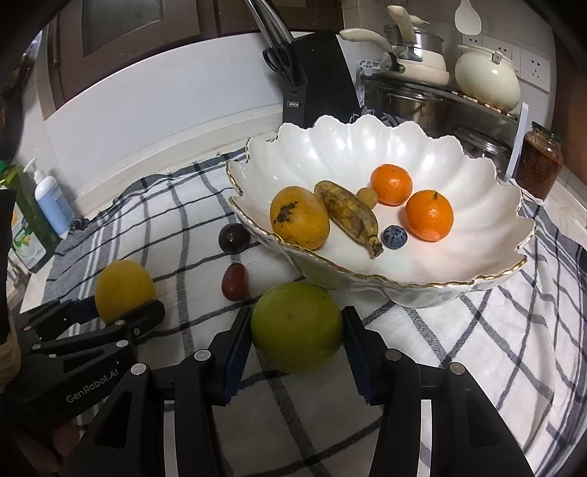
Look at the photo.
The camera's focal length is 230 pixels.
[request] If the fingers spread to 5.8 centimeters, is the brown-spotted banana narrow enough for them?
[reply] Yes.
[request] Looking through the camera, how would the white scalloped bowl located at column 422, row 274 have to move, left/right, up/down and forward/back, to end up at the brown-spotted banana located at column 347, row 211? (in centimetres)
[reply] 5.8 centimeters to the left, 5.0 centimeters up, 2.0 centimeters forward.
